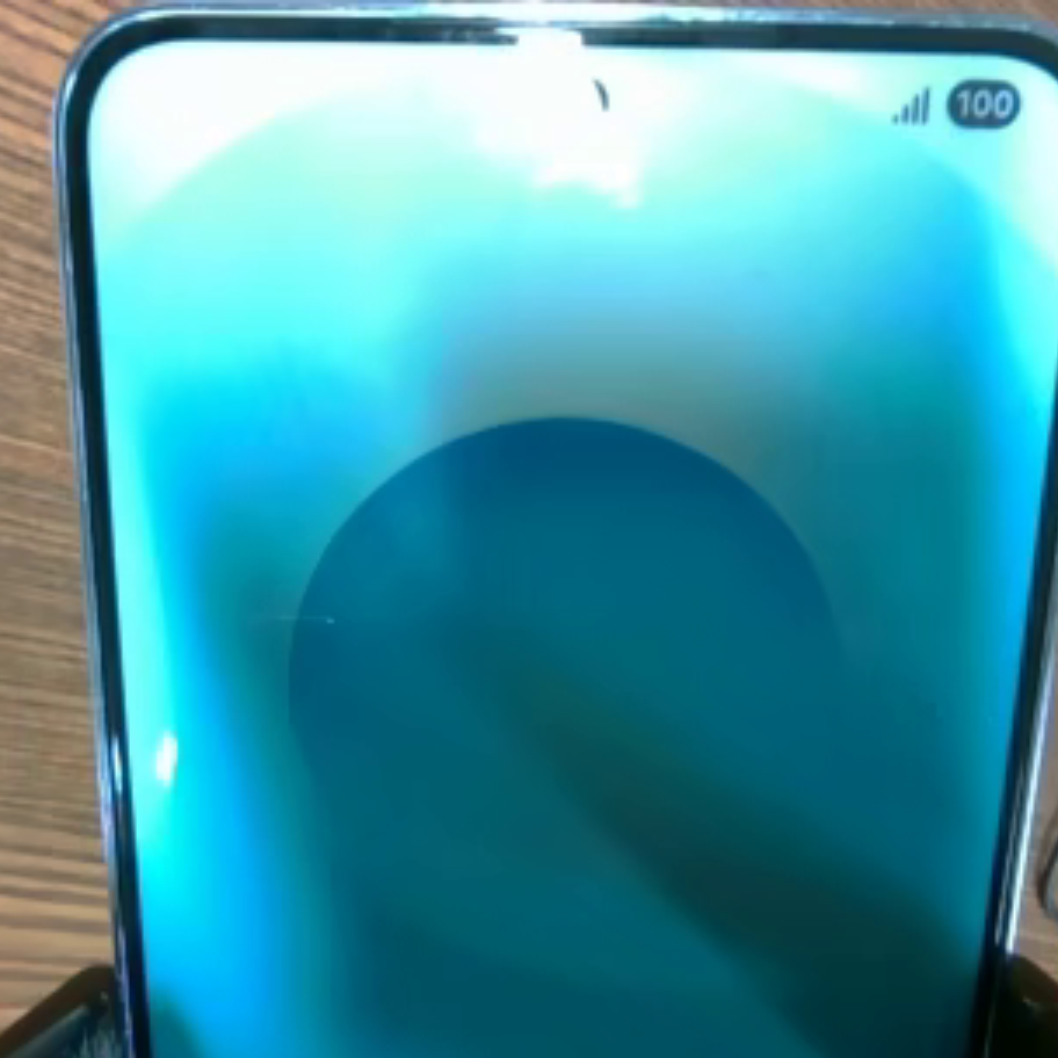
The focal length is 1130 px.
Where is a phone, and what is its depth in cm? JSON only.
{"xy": [579, 297], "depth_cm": 7.3}
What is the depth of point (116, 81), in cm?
6.9
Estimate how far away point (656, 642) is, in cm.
7.8
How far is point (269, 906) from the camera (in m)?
0.081
